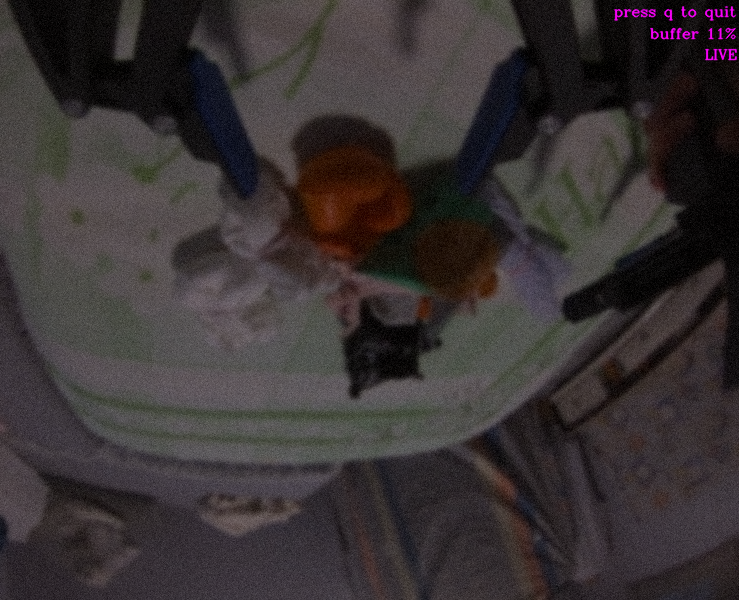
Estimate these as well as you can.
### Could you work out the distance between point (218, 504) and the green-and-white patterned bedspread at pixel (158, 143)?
Around 170.7 centimetres.

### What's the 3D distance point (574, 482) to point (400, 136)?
Around 317.0 centimetres.

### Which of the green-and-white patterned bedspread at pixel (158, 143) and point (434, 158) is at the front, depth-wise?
The green-and-white patterned bedspread at pixel (158, 143).

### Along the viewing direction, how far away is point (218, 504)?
Around 132.1 centimetres.

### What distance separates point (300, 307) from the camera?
Around 26.5 centimetres.

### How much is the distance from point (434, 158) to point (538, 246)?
Around 12.0 centimetres.

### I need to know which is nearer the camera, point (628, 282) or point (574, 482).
Point (628, 282).

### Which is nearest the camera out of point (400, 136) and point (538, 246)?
Point (400, 136).

